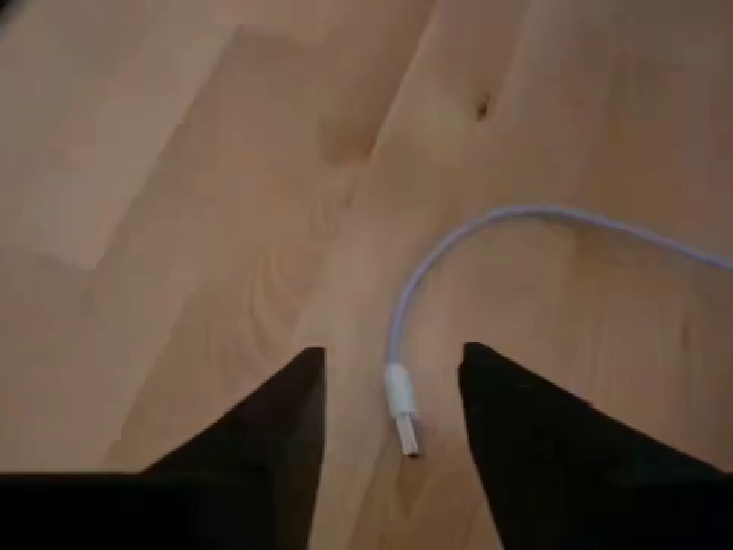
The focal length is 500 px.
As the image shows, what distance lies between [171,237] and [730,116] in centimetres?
23.6

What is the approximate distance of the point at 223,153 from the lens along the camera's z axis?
20.7cm

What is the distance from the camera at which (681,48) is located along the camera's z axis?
226mm

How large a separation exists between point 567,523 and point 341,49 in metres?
0.217

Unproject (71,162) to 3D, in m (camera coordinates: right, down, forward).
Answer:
(-0.128, -0.049, 0.206)

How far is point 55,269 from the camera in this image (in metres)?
0.187

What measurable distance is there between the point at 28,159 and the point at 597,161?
9.49 inches

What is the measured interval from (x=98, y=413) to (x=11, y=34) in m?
0.198

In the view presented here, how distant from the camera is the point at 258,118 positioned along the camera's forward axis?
0.702ft

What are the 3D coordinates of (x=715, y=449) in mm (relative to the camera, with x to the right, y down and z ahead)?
(113, 57, 163)

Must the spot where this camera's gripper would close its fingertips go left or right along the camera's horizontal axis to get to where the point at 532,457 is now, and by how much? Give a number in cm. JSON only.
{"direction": "right", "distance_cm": 1.8}

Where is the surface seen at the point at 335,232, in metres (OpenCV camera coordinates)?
(-0.012, -0.016, 0.193)

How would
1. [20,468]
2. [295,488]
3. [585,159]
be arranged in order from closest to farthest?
[295,488], [20,468], [585,159]

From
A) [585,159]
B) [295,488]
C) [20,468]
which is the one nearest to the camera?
[295,488]

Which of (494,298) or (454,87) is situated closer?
(494,298)

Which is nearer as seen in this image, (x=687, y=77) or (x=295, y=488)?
(x=295, y=488)

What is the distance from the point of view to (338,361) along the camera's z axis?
17.5 cm

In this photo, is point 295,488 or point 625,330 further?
point 625,330

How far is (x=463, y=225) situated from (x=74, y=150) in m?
0.169

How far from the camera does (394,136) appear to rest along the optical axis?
210mm

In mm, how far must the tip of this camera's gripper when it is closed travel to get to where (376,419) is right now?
65

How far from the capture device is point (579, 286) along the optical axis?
18.5cm

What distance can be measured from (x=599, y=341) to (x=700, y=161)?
0.091 meters

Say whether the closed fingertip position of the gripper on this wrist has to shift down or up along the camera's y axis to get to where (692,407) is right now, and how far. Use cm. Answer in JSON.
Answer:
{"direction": "down", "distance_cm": 2.5}

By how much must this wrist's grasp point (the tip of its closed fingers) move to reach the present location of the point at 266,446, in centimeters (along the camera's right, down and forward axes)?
(-1.8, 0.2, -4.9)

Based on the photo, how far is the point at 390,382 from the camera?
0.553 feet

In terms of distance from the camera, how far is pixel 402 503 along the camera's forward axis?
158 mm
